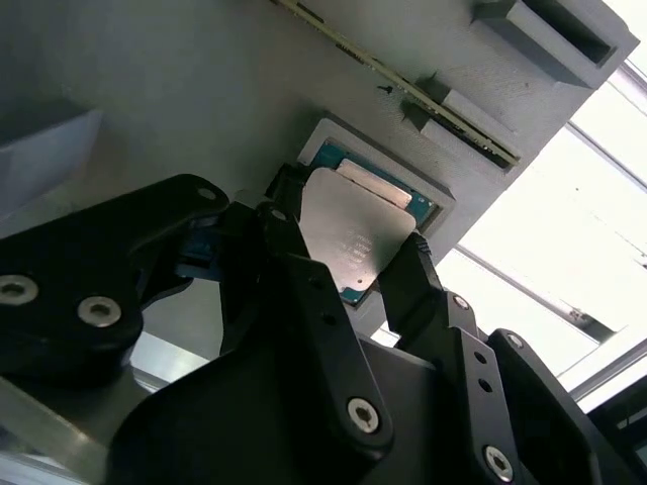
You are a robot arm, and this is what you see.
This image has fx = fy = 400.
**Question:** Estimate depth: the spot at pixel (509, 202).
**Answer:** 16.2 cm.

**Question:** Given the spot at pixel (186, 356) and the grey fixture at (203, 91), return the one farther from the camera.
**Answer:** The spot at pixel (186, 356).

**Question:** which is deeper the cpu at (356, 235) or the spot at pixel (641, 329)
**Answer:** The spot at pixel (641, 329).

**Question:** From this vantage point, how far off is the spot at pixel (280, 429)?
**Answer:** 6.5 cm.

**Question:** When you look at this photo, can you tell me which of the two, the spot at pixel (136, 221) or the spot at pixel (122, 128), is positioned farther away from the camera that took it?
**Answer:** The spot at pixel (122, 128).

